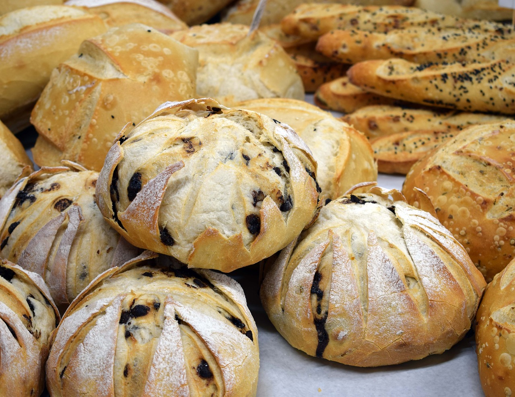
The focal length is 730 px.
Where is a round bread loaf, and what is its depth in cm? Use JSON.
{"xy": [373, 284], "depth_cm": 52.8}
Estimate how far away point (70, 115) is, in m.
0.70
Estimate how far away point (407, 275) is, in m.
0.54
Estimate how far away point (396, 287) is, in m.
0.53
